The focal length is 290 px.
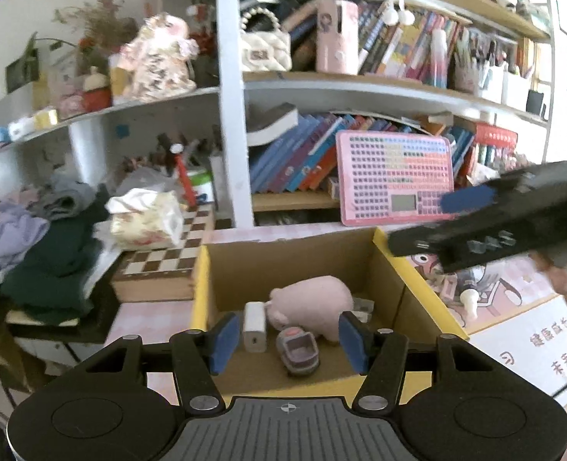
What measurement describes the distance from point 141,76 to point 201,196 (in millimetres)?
319

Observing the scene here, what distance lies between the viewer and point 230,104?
1.704ft

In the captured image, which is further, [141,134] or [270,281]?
[141,134]

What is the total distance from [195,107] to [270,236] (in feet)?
1.555

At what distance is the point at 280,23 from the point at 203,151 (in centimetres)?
38.7

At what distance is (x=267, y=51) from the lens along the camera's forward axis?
0.492 m

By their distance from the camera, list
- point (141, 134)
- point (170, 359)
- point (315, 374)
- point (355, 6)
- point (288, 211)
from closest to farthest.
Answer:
1. point (170, 359)
2. point (315, 374)
3. point (355, 6)
4. point (288, 211)
5. point (141, 134)

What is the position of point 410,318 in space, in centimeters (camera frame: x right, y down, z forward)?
(14.9, 10.1, 30.5)

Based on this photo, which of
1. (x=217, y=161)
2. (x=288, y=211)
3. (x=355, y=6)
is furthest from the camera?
(x=288, y=211)

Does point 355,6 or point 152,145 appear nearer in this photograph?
point 355,6

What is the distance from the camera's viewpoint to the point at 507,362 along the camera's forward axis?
0.931 ft

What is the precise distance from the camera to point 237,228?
64.3 centimetres

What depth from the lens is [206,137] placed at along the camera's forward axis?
791 millimetres

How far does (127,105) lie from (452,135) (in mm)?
838

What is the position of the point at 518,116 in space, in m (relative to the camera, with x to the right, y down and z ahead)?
(0.800, -0.413, 0.687)

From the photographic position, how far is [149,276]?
41.7 cm

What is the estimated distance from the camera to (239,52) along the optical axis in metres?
0.470

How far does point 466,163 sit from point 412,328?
650mm

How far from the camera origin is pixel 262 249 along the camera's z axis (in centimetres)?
37.1

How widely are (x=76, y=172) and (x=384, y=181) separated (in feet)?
2.533

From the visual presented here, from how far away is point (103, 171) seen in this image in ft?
2.337

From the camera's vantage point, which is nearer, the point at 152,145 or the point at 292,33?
the point at 292,33

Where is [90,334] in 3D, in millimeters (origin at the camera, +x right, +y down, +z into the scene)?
(-314, 161, 368)
